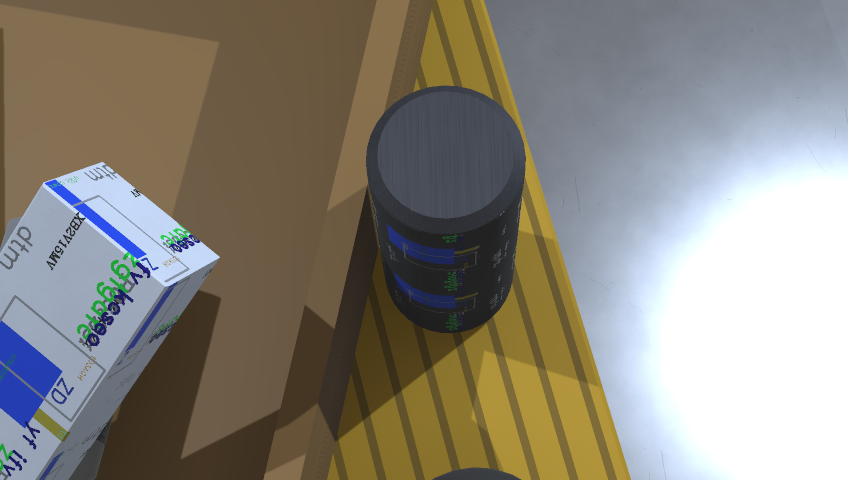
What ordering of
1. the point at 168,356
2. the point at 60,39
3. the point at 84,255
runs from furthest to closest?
the point at 60,39 → the point at 168,356 → the point at 84,255

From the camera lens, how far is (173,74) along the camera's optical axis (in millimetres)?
627

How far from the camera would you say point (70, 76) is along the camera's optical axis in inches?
24.73

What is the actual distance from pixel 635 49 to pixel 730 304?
27.4 centimetres

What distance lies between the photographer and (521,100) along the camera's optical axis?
140.8 cm

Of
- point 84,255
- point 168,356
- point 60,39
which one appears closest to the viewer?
point 84,255

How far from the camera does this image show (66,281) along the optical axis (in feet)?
1.44

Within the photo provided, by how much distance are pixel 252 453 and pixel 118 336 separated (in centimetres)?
15.0

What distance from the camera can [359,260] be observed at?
0.55 meters

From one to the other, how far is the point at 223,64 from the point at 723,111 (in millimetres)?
860

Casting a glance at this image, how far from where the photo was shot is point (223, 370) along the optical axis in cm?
58.4

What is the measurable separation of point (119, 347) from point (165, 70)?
0.22 m

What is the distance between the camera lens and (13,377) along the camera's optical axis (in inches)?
17.75

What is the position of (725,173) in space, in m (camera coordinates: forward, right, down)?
(1.378, 0.290, -0.064)

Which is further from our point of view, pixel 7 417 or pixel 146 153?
pixel 146 153

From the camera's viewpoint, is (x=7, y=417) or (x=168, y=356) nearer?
(x=7, y=417)

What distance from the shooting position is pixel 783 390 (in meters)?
1.31

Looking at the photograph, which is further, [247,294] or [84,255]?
[247,294]

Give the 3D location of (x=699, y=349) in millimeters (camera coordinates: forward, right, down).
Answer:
(1324, 254, 101)

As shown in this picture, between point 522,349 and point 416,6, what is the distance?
5.75 inches

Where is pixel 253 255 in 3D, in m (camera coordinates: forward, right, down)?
(0.600, -0.071, 0.006)

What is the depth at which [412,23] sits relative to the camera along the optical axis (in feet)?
1.90

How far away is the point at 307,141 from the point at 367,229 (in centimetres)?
7.7
